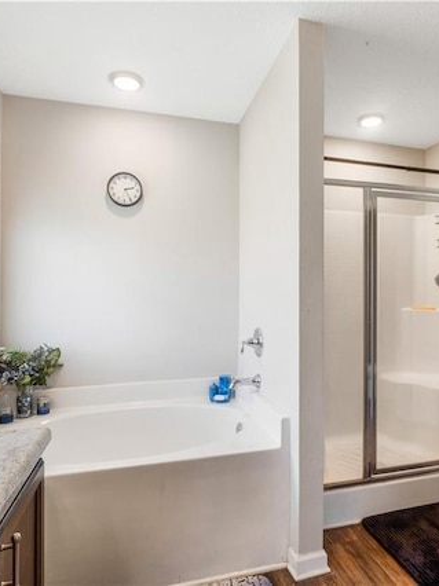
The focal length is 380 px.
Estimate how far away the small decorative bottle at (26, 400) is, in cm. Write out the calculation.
Edges: (25, 387), (25, 418)
Real size ≈ 18.6 cm
Apparent size = 418 - 387 = 31 px
Depth = focal length × real size / apparent size = 380 × 18.6 / 31 = 228.0 cm
